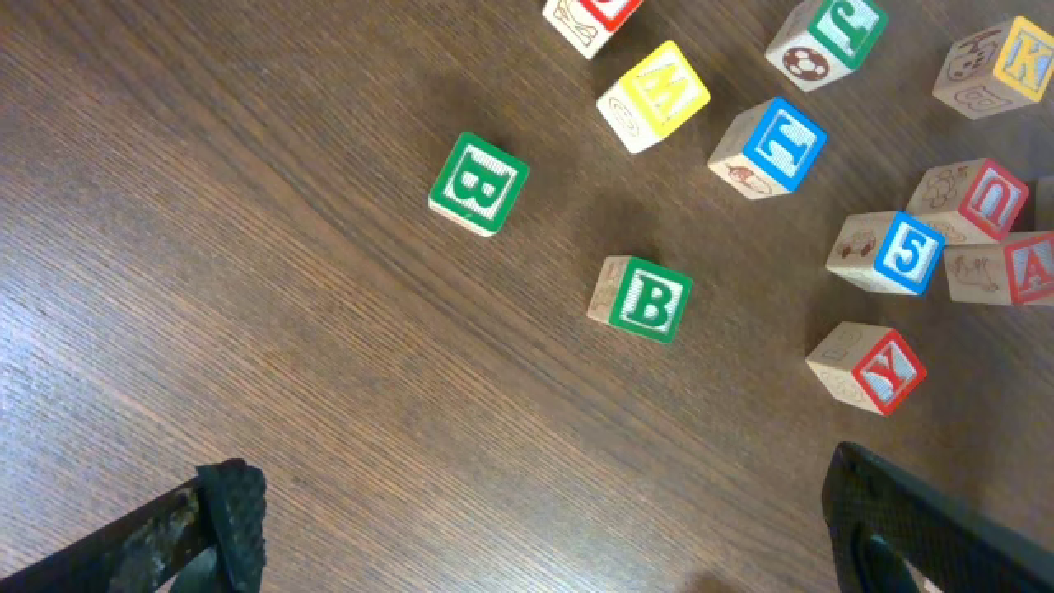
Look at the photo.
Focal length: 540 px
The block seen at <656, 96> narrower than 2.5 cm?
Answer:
No.
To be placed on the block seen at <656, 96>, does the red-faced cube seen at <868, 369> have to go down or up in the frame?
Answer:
Up.
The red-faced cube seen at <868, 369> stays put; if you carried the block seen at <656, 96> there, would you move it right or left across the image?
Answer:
Right.
